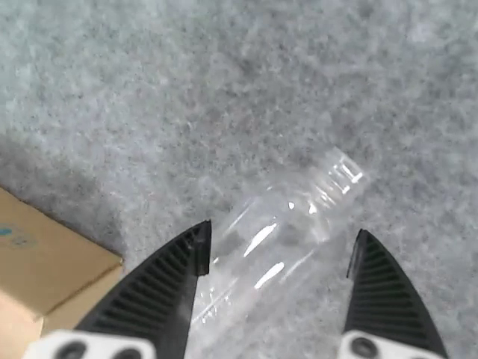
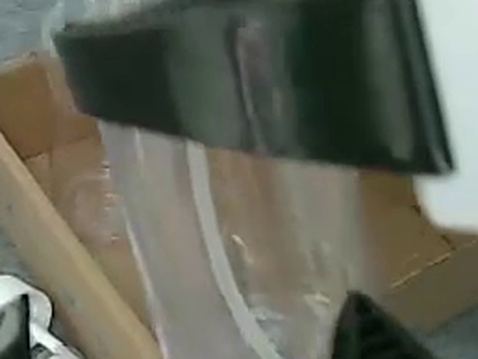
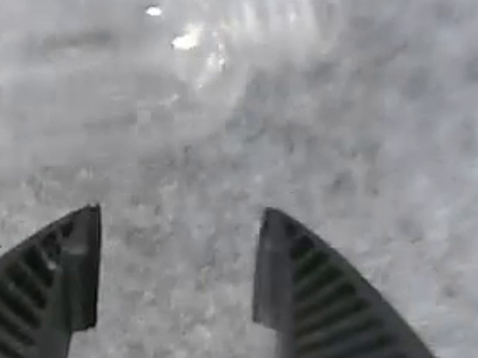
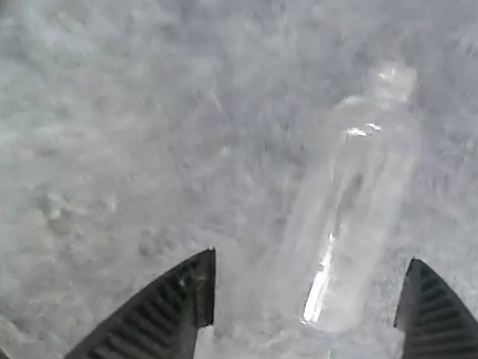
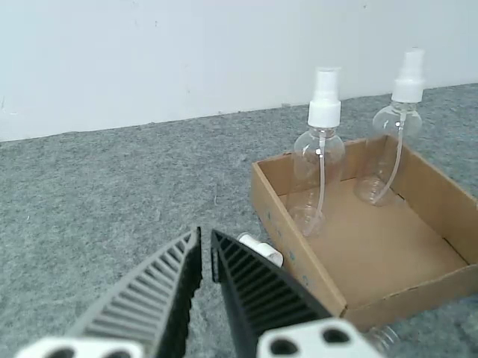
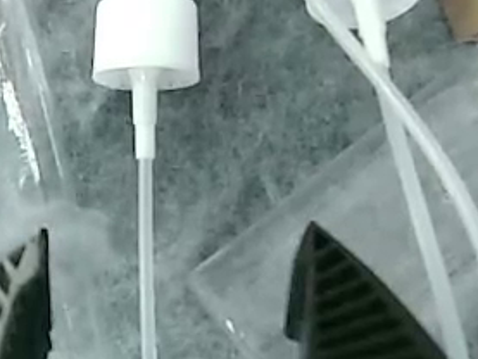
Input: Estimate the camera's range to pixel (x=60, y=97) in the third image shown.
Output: The depth is 14.6 cm.
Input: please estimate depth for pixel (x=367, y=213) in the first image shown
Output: Depth: 14.4 cm.
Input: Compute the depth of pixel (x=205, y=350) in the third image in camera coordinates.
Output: I'd say 15.8 cm.
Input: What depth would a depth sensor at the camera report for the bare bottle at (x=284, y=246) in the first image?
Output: The bare bottle at (x=284, y=246) in the first image sits about 15.6 cm away.
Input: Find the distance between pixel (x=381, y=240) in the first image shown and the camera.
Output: It's about 14.5 cm away.
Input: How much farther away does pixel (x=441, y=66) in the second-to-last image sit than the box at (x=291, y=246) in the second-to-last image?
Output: Something like 32.4 cm.
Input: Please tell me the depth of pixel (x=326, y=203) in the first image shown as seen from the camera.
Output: Approximately 14.8 cm.
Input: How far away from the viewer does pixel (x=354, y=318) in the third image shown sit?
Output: 11.0 cm, roughly.
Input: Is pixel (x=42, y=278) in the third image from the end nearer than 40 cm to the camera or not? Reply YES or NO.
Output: YES
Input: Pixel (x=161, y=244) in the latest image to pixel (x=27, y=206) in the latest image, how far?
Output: About 3.1 cm, straight-line.
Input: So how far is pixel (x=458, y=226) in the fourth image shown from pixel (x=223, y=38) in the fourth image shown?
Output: 14.9 cm or so.
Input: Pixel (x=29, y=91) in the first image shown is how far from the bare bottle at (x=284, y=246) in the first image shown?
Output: Straight line: 15.5 cm.
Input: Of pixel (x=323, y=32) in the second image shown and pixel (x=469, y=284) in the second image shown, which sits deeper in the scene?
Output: Pixel (x=469, y=284) in the second image shown is farther.
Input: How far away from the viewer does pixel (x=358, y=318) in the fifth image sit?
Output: Roughly 26.6 cm.
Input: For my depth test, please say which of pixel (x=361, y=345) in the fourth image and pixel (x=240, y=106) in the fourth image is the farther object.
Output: Pixel (x=361, y=345) in the fourth image.
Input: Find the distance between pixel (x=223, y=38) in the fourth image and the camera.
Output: It's 20.1 cm away.
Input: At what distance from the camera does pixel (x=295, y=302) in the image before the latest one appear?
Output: 9.2 cm or so.
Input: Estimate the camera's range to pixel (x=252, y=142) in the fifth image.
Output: 53.0 cm or so.
